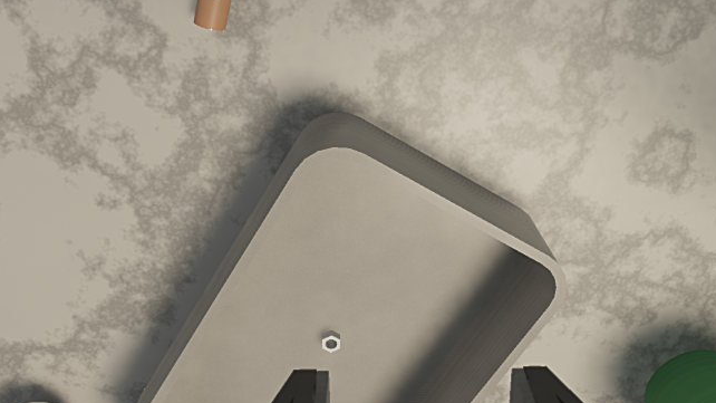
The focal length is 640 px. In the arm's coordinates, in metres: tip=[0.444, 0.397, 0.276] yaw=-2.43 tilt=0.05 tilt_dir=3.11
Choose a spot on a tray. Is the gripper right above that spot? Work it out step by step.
Tray: at (365, 285)
Where the gripper would land: (366, 70)
Offset right in the picture ≈ -0.002 m
Offset up in the picture ≈ -0.116 m
Picture right, in the arm's axes = (cos(yaw), sin(yaw)) = (cos(-2.43), sin(-2.43)) = (-0.757, -0.653)
Picture up, in the arm's axes = (-sin(yaw), cos(yaw)) = (0.653, -0.757)
Move = offset right · picture right + offset up · picture up = -0.002 · (-0.757, -0.653) + (-0.116) · (0.653, -0.757) = (-0.074, 0.089) m
Goal = tip + move = (0.444, 0.397) + (-0.074, 0.089) = (0.370, 0.486) m
Distance to move = √((-0.074)² + 0.089²) = 0.116 m
Lined up (within 0.02 m)? 0.116 ≥ 0.02, so no
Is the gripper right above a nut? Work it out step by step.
Nut: at (330, 345)
Where the gripper would land: (366, 70)
Offset right in the picture ≈ -0.021 m
Offset up in the picture ≈ -0.152 m
Picture right, in the arm's axes = (cos(yaw), sin(yaw)) = (cos(-2.43), sin(-2.43)) = (-0.757, -0.653)
Picture up, in the arm's axes = (-sin(yaw), cos(yaw)) = (0.653, -0.757)
Move = offset right · picture right + offset up · picture up = -0.021 · (-0.757, -0.653) + (-0.152) · (0.653, -0.757) = (-0.083, 0.129) m
Goal = tip + move = (0.444, 0.397) + (-0.083, 0.129) = (0.361, 0.526) m
Distance to move = √((-0.083)² + 0.129²) = 0.153 m
Lined up (within 0.02 m)? 0.153 ≥ 0.02, so no
